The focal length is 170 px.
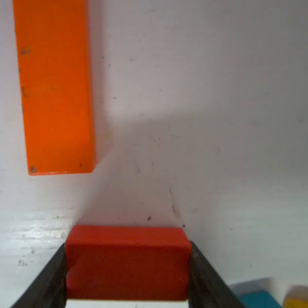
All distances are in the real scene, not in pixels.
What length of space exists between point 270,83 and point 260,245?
0.084 m

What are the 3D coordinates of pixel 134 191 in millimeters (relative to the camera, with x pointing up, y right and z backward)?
(-19, -11, -94)

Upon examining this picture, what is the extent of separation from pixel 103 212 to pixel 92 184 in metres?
0.016

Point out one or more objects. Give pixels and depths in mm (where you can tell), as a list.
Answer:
- orange block (55, 88): 67 mm
- red block (128, 262)

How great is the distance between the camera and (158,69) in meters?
0.087

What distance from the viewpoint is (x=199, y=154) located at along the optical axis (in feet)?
0.322

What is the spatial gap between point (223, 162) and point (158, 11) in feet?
0.256

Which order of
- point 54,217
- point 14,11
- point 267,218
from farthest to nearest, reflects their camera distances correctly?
1. point 267,218
2. point 54,217
3. point 14,11

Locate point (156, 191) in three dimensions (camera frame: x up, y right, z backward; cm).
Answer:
(-1.9, 0.1, -9.6)

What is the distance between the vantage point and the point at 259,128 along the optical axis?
4.04 inches

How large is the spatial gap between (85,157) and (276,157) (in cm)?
10.1

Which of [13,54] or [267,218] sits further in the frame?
[267,218]

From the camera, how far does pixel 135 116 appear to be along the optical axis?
0.287 ft

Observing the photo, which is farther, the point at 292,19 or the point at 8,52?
the point at 292,19

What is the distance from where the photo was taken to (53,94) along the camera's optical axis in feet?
0.219

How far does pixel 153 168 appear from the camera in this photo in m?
0.094

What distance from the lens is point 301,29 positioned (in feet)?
0.328

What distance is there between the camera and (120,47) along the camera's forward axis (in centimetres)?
8.1
